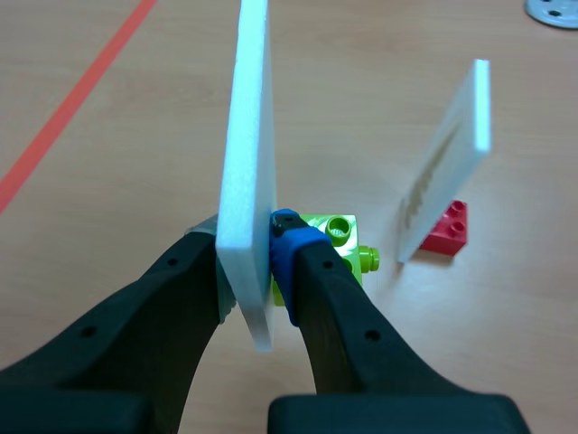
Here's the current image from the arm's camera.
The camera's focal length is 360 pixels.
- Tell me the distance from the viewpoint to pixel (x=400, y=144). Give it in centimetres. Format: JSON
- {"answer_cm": 30.0}
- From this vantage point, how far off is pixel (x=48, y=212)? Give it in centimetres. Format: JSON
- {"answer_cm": 26.9}
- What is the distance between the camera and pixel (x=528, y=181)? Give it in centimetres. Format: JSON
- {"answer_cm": 27.5}
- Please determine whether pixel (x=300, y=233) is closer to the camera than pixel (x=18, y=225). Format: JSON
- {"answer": true}
